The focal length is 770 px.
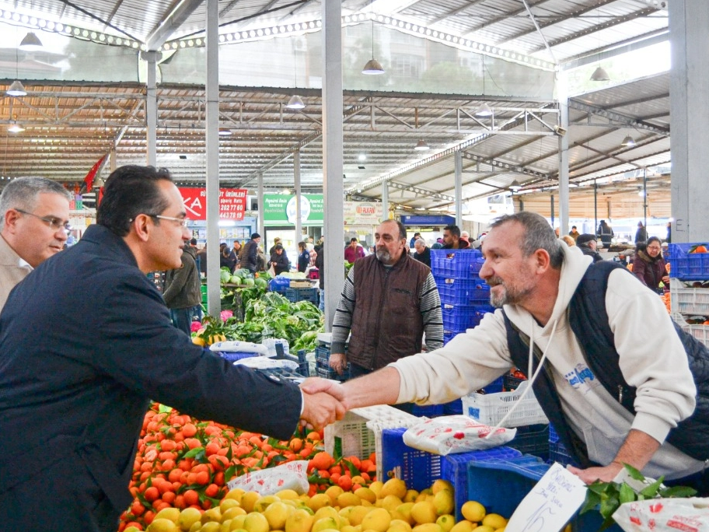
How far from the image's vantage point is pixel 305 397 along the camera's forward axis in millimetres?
2130

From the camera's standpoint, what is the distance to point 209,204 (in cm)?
1206

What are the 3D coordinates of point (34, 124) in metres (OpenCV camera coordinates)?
(-7.95, -3.53, 18.74)

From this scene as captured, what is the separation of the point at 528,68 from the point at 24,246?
1941 cm

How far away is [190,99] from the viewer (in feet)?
60.9

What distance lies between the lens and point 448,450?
8.04 ft

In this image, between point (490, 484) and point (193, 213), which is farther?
point (193, 213)

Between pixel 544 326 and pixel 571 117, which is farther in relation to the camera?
pixel 571 117

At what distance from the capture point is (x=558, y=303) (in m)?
2.32

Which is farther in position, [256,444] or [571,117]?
[571,117]

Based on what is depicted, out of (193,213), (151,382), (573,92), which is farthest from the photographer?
(573,92)

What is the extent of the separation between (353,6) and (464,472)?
686 inches

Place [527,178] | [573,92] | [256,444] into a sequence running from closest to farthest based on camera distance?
[256,444]
[573,92]
[527,178]

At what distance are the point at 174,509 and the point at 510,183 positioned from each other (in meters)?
33.9

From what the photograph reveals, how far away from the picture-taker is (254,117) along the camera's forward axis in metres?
21.4

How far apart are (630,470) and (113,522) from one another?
1.27 m

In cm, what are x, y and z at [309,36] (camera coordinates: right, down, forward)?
(-106, -543, 1811)

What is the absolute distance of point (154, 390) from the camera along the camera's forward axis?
178 centimetres

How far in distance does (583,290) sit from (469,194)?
3706 cm

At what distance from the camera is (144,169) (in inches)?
80.7

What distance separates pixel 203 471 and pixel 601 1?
15.5 m

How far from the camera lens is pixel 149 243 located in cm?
202

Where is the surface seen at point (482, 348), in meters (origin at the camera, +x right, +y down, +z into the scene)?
(0.43, 0.28, 2.67)
